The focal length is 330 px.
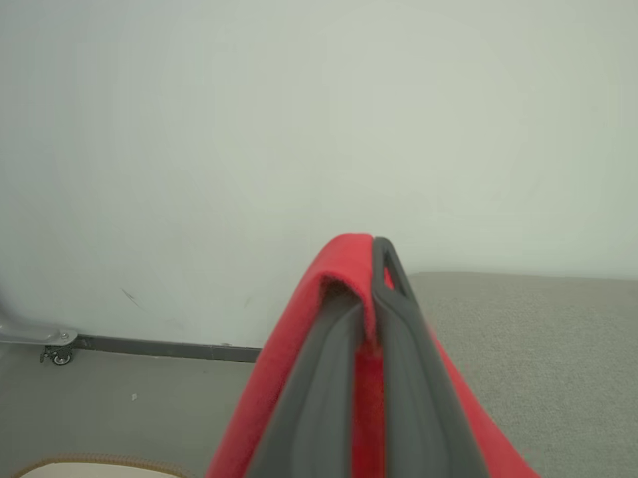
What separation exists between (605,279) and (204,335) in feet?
2.573

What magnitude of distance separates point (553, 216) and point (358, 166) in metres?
0.327

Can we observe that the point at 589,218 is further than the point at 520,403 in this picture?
Yes

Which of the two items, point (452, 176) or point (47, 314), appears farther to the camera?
point (47, 314)

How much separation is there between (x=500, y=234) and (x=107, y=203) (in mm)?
688

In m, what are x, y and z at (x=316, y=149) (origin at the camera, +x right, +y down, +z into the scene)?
(-0.005, -0.138, 0.508)

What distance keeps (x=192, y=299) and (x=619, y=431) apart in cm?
68.9

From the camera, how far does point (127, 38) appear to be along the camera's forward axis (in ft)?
1.548

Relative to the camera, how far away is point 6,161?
0.602 meters

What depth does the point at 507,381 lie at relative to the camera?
1.026ft

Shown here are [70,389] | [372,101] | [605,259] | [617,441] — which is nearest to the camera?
[617,441]

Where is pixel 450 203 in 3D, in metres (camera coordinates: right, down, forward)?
(0.212, -0.058, 0.517)

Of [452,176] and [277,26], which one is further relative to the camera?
[452,176]

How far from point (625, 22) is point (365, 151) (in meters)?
0.368

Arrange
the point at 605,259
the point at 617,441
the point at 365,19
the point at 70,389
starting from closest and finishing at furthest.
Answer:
the point at 617,441 → the point at 365,19 → the point at 605,259 → the point at 70,389

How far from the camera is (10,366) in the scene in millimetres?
779

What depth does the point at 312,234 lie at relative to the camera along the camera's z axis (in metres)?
0.585

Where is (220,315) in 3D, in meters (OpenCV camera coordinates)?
(-0.206, 0.161, 0.720)

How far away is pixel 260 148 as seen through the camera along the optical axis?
20.53 inches

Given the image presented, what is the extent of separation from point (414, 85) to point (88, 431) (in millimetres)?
833

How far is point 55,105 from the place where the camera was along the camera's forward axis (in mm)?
537

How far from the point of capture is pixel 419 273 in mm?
535

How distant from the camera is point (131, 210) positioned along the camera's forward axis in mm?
615
